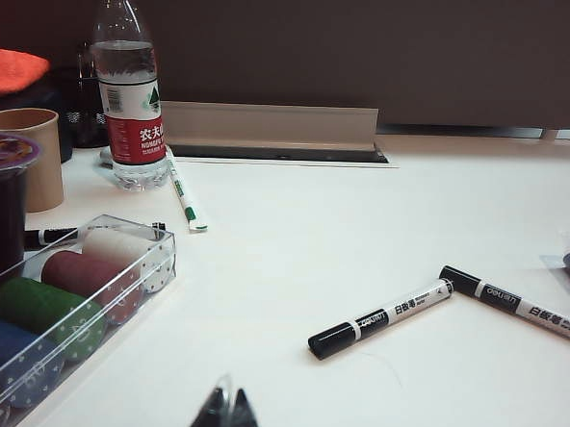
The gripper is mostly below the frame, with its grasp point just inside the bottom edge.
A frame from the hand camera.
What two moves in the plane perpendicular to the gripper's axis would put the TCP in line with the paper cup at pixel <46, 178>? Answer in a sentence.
It's 22.8 centimeters to the left and 9.4 centimeters down in the gripper's frame.
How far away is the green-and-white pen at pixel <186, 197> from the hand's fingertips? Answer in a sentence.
The green-and-white pen at pixel <186, 197> sits 42.0 centimeters from the gripper's fingertips.
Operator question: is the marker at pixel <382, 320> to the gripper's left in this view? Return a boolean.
False
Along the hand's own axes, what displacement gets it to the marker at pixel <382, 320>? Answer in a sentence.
You'd move 9.1 centimeters to the right, 13.5 centimeters down and 18.7 centimeters forward.
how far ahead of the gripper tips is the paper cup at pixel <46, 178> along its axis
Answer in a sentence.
The forward offset of the paper cup at pixel <46, 178> from the gripper's fingertips along the gripper's axis is 36.2 centimeters.
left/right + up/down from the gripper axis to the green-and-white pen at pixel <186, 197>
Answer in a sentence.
It's 9.0 centimeters to the left and 12.8 centimeters down in the gripper's frame.
